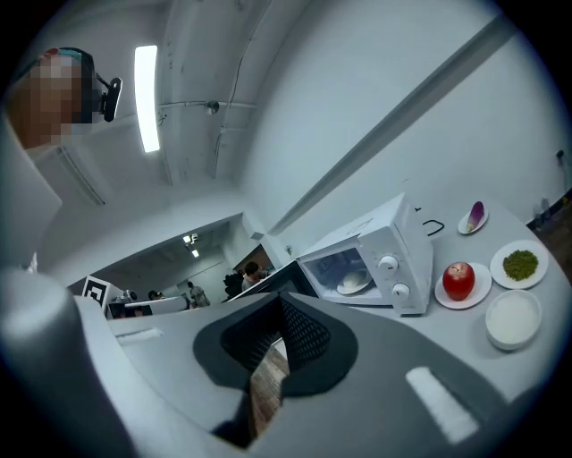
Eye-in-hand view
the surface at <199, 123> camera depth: 1.60 m
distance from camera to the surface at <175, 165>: 1.94 m
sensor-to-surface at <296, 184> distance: 1.68 m
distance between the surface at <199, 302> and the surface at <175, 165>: 3.88 m
